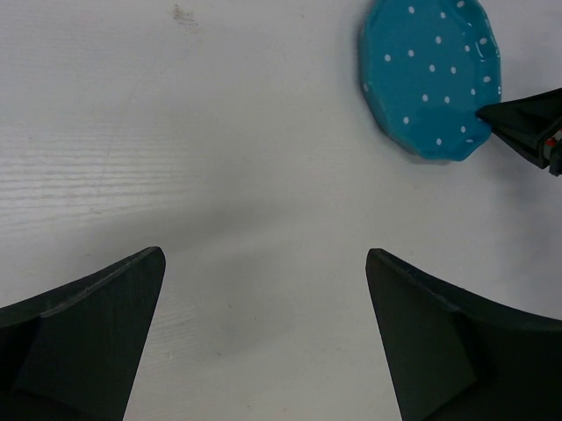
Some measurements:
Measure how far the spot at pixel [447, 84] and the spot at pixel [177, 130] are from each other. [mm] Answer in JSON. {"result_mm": 290}
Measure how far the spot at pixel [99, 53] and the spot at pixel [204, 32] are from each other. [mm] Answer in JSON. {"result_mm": 79}
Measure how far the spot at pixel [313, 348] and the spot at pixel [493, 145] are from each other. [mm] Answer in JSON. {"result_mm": 326}
